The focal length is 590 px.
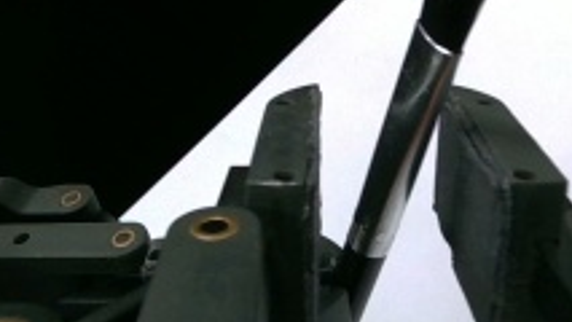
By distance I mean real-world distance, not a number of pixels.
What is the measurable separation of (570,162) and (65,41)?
3.774ft

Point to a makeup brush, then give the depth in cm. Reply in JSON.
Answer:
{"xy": [422, 100], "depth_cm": 7.9}

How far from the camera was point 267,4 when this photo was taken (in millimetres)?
1504

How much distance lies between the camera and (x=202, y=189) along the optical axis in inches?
19.50

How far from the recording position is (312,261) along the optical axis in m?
0.081

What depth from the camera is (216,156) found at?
0.521m

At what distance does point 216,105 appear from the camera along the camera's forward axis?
4.913 ft

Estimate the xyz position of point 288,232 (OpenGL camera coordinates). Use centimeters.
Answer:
(0.1, -0.9, -7.7)

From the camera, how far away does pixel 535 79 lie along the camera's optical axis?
1.190 ft

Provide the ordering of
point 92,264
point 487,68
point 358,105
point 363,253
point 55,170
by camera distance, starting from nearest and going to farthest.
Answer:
point 363,253, point 92,264, point 487,68, point 358,105, point 55,170

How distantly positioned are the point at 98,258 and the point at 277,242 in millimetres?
64

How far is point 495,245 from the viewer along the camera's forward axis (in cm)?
7.6

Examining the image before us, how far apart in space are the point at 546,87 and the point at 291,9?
1.263 meters

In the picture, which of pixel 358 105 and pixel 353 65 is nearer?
pixel 358 105

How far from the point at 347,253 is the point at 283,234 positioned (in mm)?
31

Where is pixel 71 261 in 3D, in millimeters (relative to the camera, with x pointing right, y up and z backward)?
(-45, -21, -129)

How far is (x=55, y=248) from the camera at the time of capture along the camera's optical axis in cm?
13.1

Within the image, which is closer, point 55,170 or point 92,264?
point 92,264
